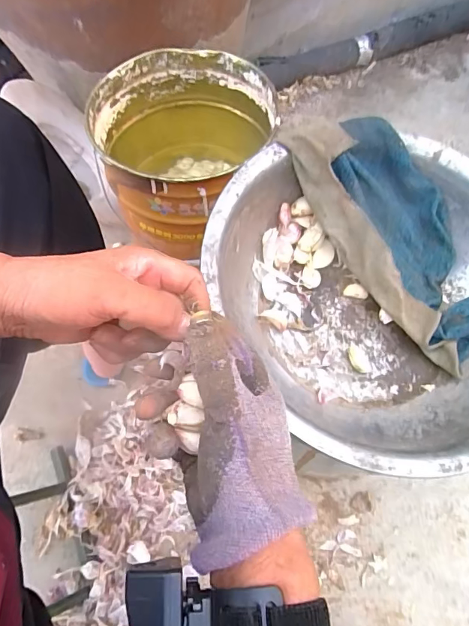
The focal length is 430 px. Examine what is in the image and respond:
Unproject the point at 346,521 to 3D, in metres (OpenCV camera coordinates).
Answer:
(0.186, 0.345, 0.705)

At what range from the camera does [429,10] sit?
126.0cm

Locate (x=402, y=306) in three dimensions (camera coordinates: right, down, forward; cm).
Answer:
(17.9, -0.7, 45.0)

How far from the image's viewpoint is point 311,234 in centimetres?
47.8

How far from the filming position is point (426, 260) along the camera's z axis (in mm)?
486

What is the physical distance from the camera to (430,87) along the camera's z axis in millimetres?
1236

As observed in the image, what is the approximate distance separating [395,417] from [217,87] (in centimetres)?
66.9

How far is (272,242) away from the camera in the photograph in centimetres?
46.8

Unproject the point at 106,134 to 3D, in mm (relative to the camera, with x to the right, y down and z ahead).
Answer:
(-221, -308, 740)

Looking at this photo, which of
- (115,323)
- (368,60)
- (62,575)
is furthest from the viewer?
(368,60)

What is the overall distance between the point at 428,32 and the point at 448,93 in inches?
9.13

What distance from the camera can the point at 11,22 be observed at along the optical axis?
817mm

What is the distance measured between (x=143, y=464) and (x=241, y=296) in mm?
419

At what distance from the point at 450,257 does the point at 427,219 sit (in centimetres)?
5.1

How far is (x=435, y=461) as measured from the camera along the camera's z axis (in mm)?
332

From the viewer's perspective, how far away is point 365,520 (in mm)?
707

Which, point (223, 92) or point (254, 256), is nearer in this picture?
point (254, 256)

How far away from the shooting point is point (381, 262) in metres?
0.450

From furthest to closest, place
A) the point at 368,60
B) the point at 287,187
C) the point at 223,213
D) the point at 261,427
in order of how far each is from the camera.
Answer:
the point at 368,60 → the point at 287,187 → the point at 223,213 → the point at 261,427

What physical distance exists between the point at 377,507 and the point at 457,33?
141.9cm

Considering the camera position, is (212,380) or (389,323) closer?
(212,380)

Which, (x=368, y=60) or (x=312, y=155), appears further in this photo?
(x=368, y=60)

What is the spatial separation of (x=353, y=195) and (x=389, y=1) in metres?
1.120
